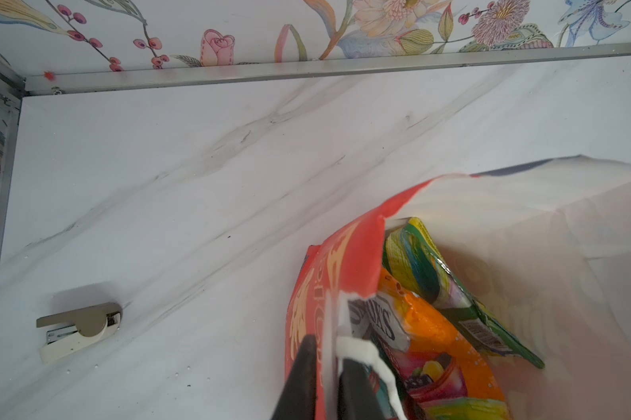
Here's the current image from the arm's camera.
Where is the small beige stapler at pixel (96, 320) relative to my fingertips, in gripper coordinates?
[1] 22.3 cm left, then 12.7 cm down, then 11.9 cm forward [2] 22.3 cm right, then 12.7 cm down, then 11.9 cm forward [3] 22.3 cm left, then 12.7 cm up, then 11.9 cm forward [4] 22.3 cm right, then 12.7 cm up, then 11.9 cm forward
1
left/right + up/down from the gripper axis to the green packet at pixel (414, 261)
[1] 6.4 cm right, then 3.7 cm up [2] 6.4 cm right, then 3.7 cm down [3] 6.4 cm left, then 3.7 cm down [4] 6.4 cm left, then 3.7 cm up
2
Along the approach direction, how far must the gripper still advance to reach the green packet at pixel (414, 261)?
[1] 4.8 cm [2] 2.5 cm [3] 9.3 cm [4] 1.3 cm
3
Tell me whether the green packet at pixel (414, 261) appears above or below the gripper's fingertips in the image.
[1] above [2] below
1
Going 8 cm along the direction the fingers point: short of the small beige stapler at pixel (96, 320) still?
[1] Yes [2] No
1
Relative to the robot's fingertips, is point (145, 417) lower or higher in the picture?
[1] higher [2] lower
2
